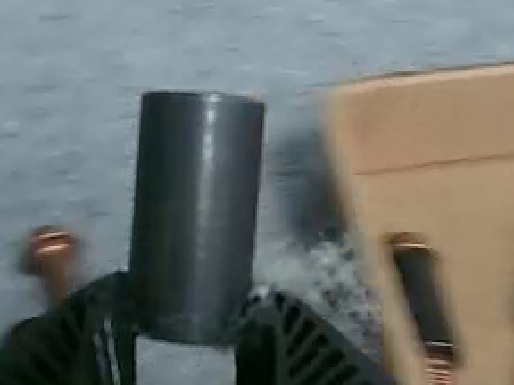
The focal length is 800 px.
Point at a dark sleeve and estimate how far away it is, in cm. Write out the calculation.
Position in the image: (195, 209)
Edge pixels: (186, 342), (203, 93)
Size in pixels = √((203 - 186)² + (342 - 93)²) = 250 px
Actual size ≈ 3.7 cm
Depth = focal length · actual size / size in pixels = 800 · 3.7 / 250 = 11.8 cm
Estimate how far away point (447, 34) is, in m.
0.37
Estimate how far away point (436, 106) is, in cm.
27.8
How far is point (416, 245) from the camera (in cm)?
24.4
